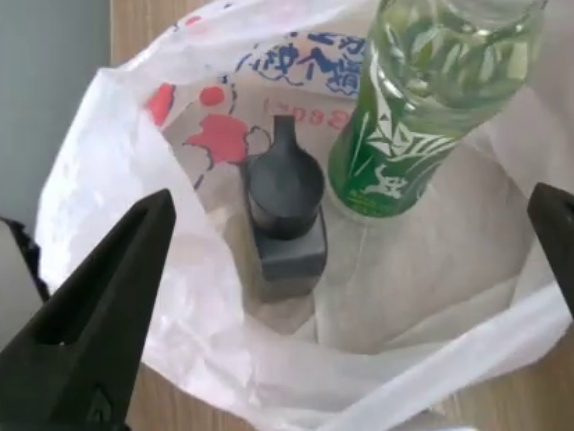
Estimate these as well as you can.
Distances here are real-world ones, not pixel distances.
Measure pixel [388, 242] to pixel [191, 136], straight line. Answer: It comes to 16.0 cm.
What's the camera depth reading for pixel [388, 242]? Answer: 31.9 cm.
What's the depth of pixel [445, 267] in this frame? Answer: It's roughly 31.6 cm from the lens.
How much distance separates the camera from pixel [506, 214]? Answer: The depth is 32.9 cm.
Which has the lower depth value, pixel [188, 29] or pixel [355, 231]? Answer: Pixel [188, 29] is closer to the camera.
Depth of pixel [191, 136] from the viewer? Answer: That's 33.0 cm.
Compute the depth of pixel [371, 223] in camera coordinates. Answer: Pixel [371, 223] sits about 32.1 cm away.
